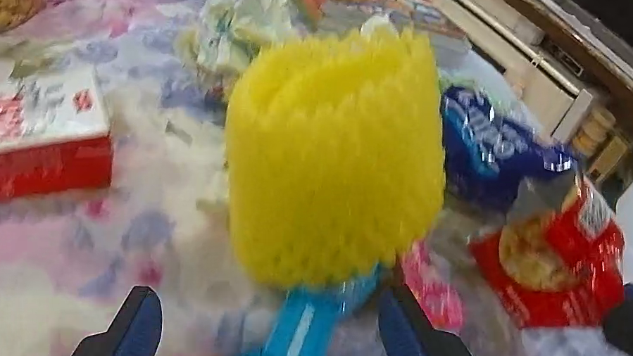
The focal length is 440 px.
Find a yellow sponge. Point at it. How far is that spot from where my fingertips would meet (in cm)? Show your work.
Where the fingertips would meet: pixel (269, 296), depth ≈ 13.1 cm
Yellow sponge: pixel (335, 134), depth ≈ 10.9 cm
Ahead = object depth − fingertip depth = 10.9 − 13.1 = -2.2 cm
Right of the fingertips ≈ 1.7 cm
Down from the fingertips ≈ -4.7 cm
Distance = √(ahead² + right² + down²) = √((-2.2)² + 1.7² + (-4.7)²) = 5.5 cm
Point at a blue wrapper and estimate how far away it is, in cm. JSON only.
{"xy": [492, 153], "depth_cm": 19.9}
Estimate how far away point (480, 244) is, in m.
0.19
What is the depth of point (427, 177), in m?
0.13
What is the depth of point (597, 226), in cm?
14.4
